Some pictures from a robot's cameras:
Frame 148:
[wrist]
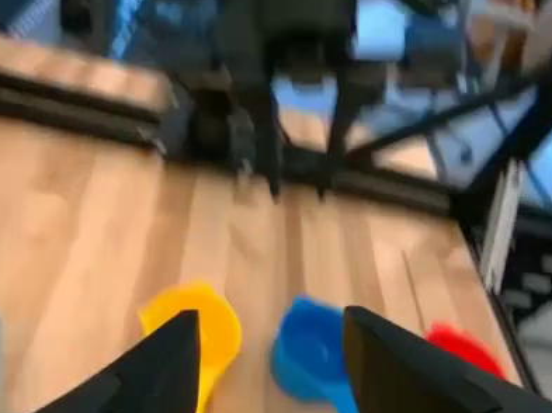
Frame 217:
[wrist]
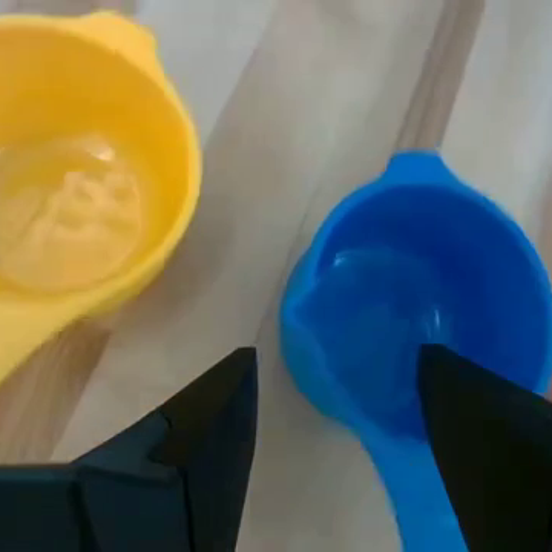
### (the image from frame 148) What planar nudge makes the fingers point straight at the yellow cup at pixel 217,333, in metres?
0.021 metres left, 0.138 metres down

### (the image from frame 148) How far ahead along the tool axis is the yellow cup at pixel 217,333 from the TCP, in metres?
0.233 metres

